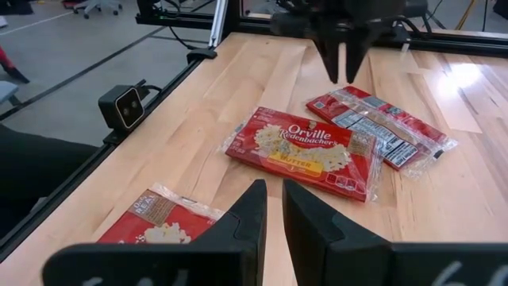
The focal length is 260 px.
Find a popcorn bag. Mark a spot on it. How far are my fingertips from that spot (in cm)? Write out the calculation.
Where the fingertips would meet: pixel (277, 188), depth ~ 10.9 cm
Popcorn bag: pixel (316, 153), depth ~ 30.5 cm
Ahead = object depth - fingertip depth = 30.5 - 10.9 = 19.6 cm
Right of the fingertips ~ 6.6 cm
Down from the fingertips ~ -0.7 cm
Total distance = sqrt(ahead**2 + right**2 + down**2) = sqrt(19.6**2 + 6.6**2 + (-0.7)**2) = 20.7 cm
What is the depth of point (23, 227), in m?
0.240
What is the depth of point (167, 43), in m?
2.773
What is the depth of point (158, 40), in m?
2.849
